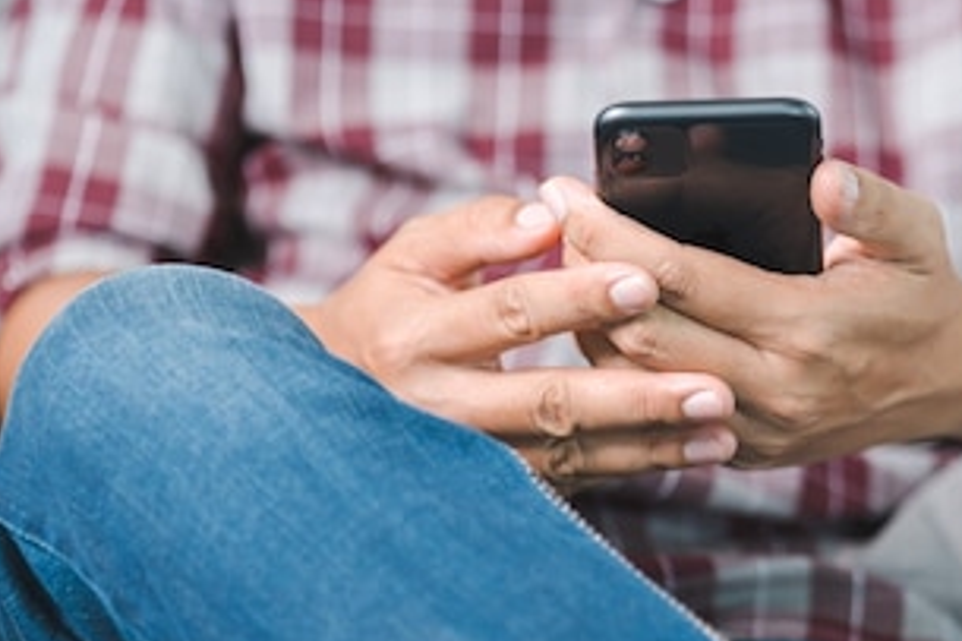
Quick one: depth of the black smartphone? Answer in millimeters. Tell me briefly. Answer: Roughly 1020 millimetres from the viewpoint.
